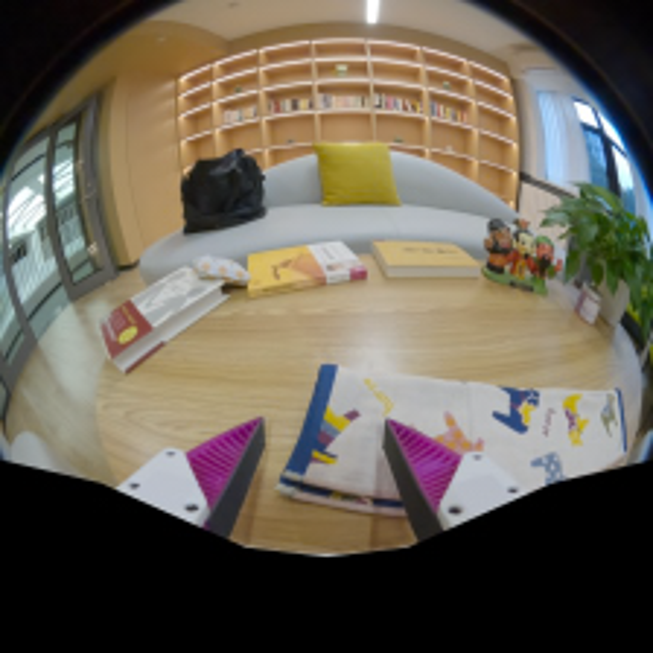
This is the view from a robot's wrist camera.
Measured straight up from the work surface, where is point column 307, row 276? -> approx. 1.9 centimeters
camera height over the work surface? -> approx. 20.8 centimeters
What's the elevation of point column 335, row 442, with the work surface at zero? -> approx. 0.0 centimeters
